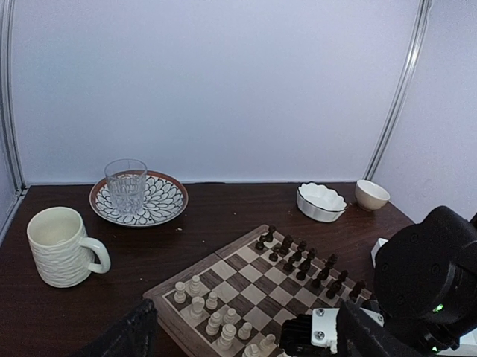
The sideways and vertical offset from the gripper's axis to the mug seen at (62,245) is 25 centimeters to the left and 10 centimeters down.
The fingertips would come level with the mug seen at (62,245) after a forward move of 14 centimeters.
